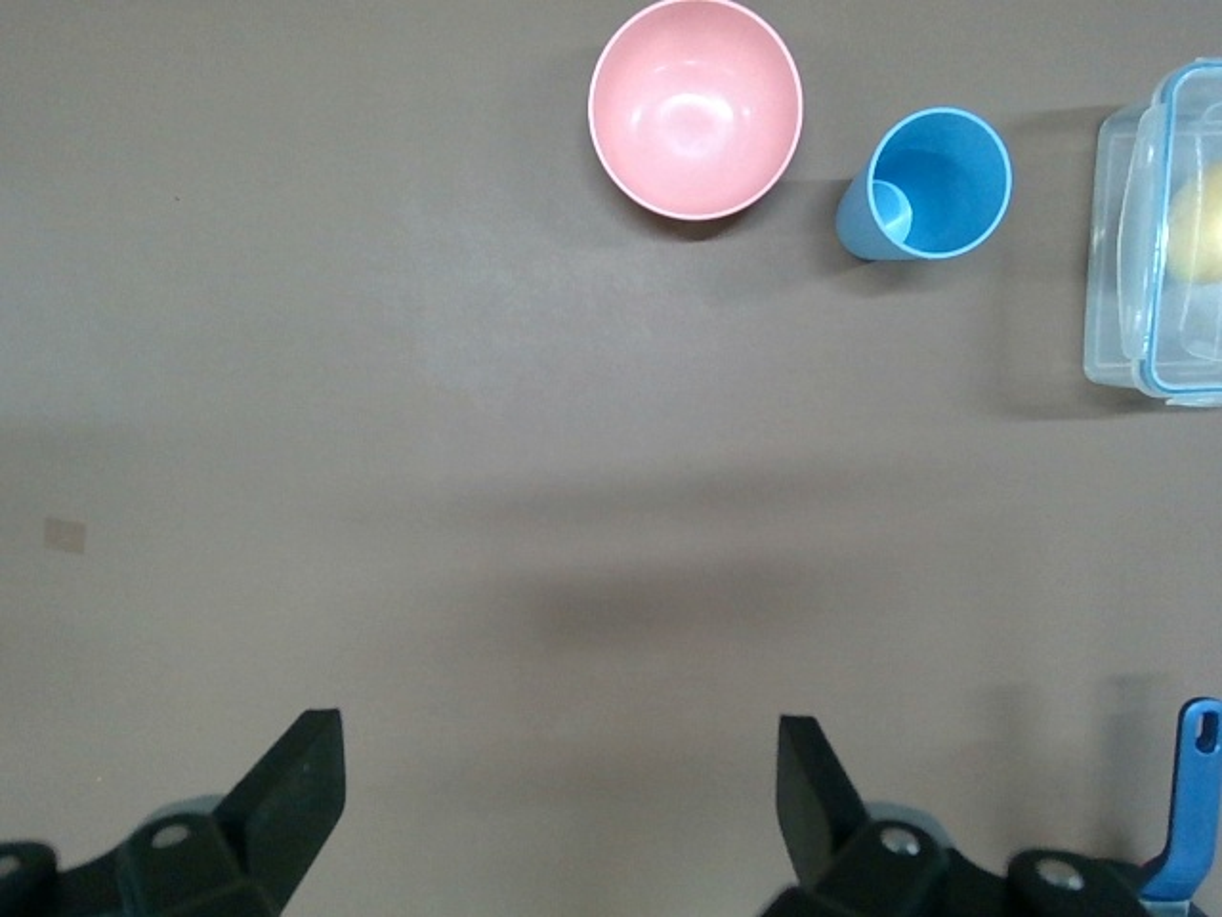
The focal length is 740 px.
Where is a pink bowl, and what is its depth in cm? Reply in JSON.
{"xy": [694, 86], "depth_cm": 50.0}
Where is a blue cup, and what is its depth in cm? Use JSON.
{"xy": [930, 195], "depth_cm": 49.7}
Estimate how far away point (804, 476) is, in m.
0.550
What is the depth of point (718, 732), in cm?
57.3
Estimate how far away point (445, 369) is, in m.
0.536
